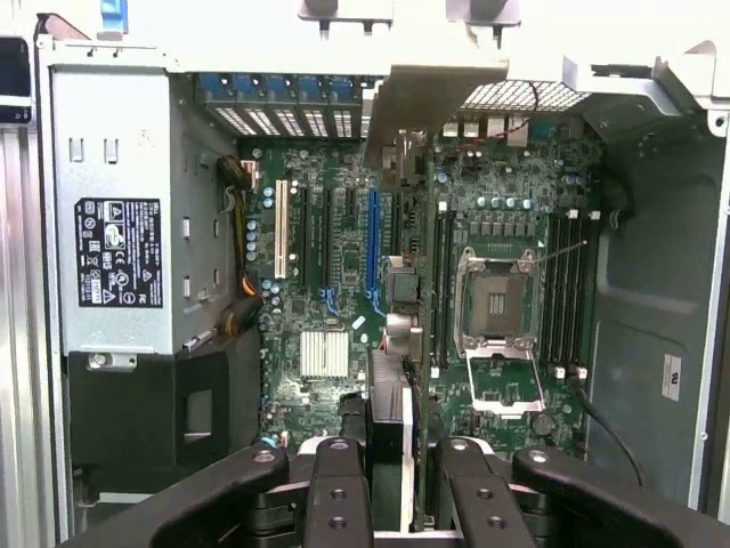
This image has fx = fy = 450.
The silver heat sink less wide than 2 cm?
no
